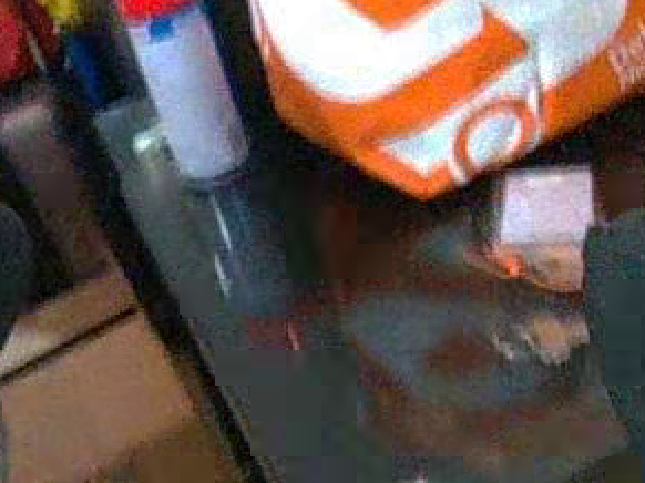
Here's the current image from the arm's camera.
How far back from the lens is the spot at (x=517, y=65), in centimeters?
It's roughly 55.0 cm from the lens.
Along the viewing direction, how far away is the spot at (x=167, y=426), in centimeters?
Maybe 97.5 cm.
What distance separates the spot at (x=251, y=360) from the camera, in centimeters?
It's about 52.0 cm away.
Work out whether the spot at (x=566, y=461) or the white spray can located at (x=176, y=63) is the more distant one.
The white spray can located at (x=176, y=63) sits farther back.
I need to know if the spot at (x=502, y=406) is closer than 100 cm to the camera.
yep
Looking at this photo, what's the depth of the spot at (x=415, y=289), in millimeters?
Depth: 528 mm.
